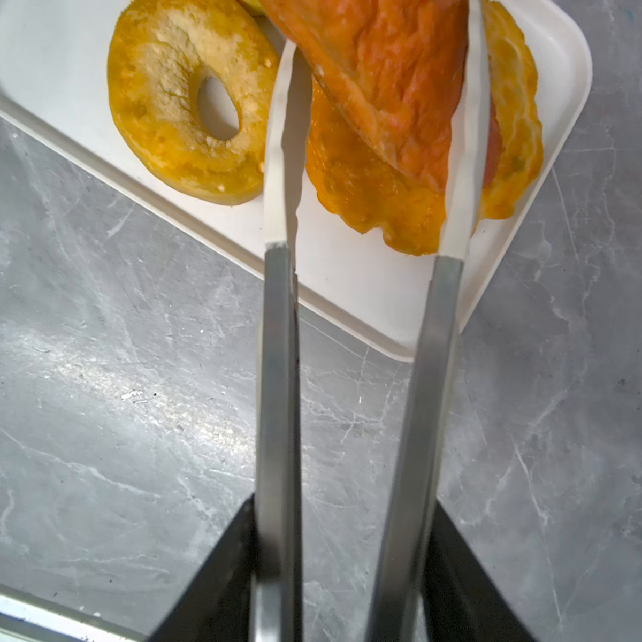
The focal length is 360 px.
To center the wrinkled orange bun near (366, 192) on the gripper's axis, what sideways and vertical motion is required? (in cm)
right 1.6 centimeters and up 5.7 centimeters

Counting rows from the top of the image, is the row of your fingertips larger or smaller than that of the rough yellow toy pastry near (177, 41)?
larger

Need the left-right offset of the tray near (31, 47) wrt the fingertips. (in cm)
left 15.9 centimeters

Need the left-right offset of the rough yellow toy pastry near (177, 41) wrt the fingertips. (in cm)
left 7.2 centimeters

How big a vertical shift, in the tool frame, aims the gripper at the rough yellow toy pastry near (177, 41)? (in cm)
up 11.7 centimeters

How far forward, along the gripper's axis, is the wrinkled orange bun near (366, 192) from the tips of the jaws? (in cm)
11.7 centimeters

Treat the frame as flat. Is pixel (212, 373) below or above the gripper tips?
above

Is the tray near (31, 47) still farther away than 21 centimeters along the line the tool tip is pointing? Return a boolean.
false

